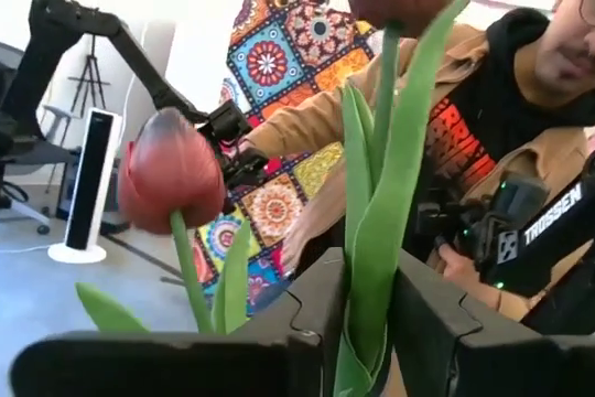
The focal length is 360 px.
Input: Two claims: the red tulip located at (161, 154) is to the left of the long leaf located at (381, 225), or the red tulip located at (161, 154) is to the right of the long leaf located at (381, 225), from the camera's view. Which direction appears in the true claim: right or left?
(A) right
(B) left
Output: B
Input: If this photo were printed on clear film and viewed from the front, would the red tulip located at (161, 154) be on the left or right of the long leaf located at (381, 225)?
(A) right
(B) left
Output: B
